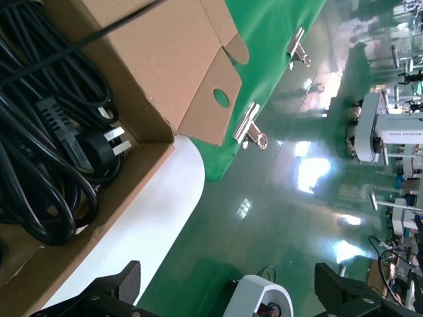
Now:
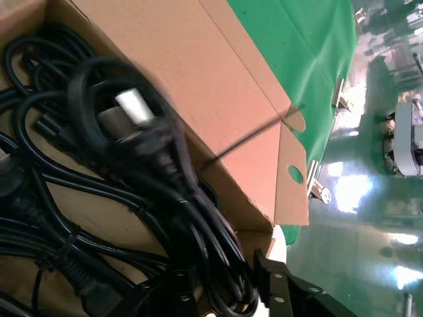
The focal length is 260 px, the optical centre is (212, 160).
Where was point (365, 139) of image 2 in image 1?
[331, 121]
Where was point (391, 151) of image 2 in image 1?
[353, 136]
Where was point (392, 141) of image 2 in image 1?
[356, 127]
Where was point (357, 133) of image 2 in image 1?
[325, 115]
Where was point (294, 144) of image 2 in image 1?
[230, 72]
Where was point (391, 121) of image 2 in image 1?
[358, 108]
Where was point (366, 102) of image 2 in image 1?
[340, 86]
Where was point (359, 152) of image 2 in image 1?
[324, 133]
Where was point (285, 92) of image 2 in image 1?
[232, 19]
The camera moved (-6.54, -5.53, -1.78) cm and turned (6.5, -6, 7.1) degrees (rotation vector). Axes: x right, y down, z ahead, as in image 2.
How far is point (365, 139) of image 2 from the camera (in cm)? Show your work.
In image 1: (331, 121)
Lens distortion: small
With the camera's turn undone = (331, 121) rotated by (-6.5, 6, -7.1) degrees = (359, 133)
Parallax in x = 359 - 365 = -6 px, too small to triangulate
Depth ≈ 264.4 cm
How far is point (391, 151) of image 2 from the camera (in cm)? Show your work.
In image 1: (353, 136)
Lens distortion: small
With the camera's turn undone = (353, 136) rotated by (-6.5, 6, -7.1) degrees = (387, 145)
Parallax in y = 145 - 151 = -6 px, too small to triangulate
Depth ≈ 286.9 cm
